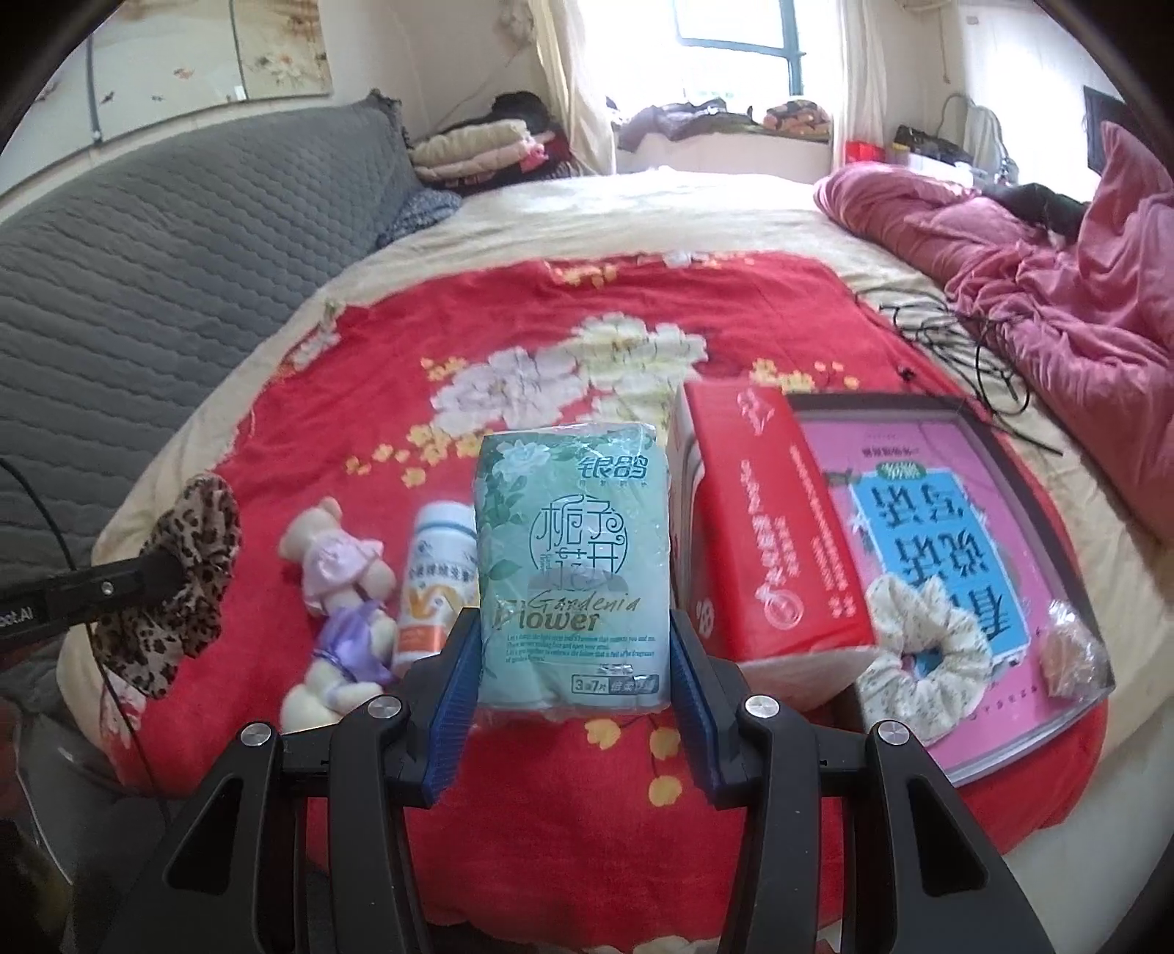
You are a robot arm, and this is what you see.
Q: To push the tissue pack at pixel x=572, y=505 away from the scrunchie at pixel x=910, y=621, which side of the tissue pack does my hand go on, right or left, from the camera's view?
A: right
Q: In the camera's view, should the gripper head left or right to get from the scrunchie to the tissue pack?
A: left
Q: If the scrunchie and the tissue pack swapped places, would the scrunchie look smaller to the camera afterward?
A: no
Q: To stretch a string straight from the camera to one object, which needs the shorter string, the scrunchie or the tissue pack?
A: the tissue pack
